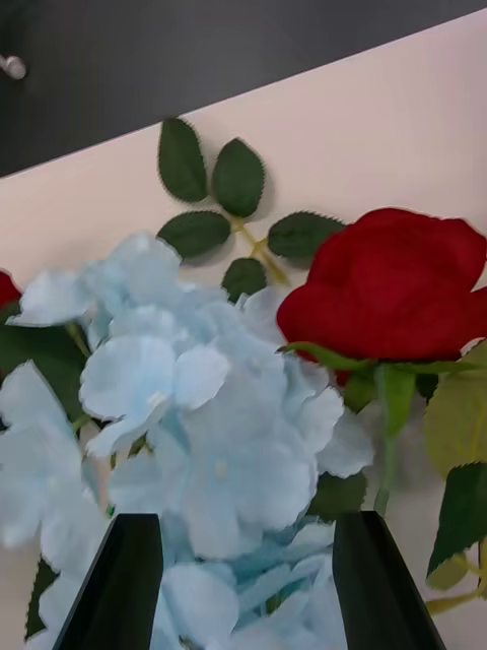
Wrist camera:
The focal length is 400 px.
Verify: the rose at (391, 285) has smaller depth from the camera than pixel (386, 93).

Yes

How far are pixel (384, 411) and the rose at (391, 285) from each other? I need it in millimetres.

About 49 mm

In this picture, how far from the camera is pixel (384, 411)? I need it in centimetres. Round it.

About 15 cm

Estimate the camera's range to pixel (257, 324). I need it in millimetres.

About 189 mm

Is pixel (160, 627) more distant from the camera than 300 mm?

No

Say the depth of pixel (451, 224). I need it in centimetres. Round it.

About 15 cm

